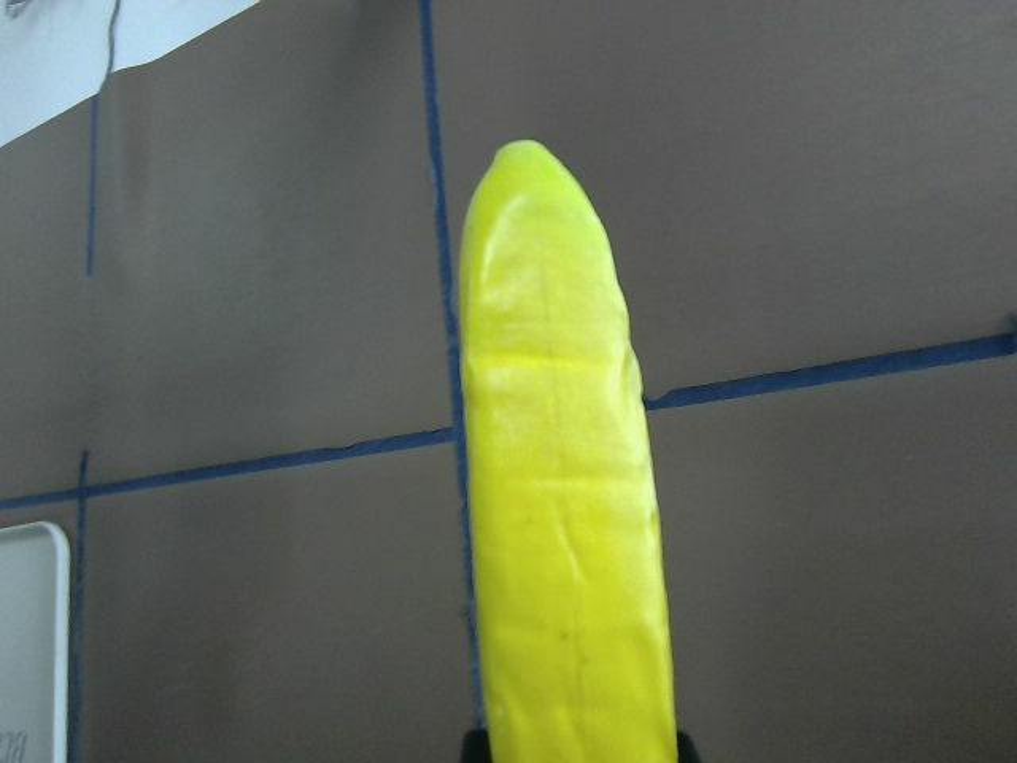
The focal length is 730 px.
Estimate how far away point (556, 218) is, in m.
0.150
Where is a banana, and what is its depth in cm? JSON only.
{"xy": [563, 496], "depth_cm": 13.4}
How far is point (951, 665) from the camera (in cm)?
33.4
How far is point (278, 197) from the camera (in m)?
0.589
